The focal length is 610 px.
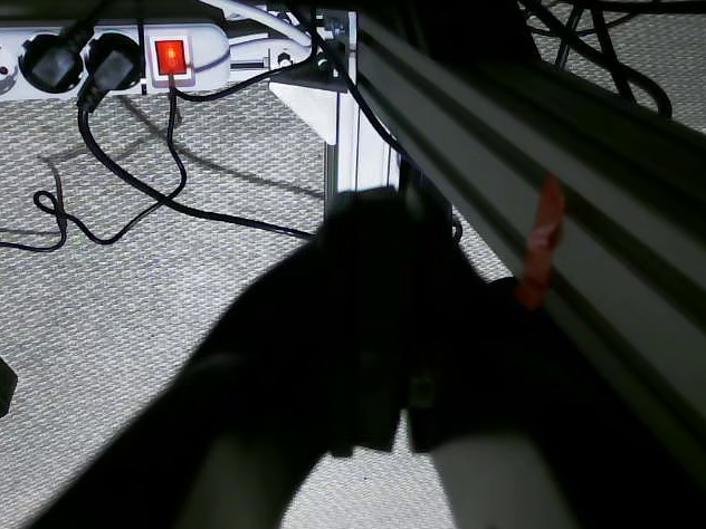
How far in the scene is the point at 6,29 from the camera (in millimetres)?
433

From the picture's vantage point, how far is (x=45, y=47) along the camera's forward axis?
43.5 cm

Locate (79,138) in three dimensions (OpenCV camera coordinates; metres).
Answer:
(-0.247, -0.114, 0.556)

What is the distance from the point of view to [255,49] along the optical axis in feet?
1.511

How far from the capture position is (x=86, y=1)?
45.8 cm

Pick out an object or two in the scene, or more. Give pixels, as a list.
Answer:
- aluminium frame rail (654,208)

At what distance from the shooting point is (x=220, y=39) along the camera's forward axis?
451 mm

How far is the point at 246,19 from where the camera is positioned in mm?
455

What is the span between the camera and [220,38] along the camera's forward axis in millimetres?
451

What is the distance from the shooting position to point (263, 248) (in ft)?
2.115

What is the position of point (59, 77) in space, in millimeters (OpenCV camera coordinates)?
(-211, -135, 440)
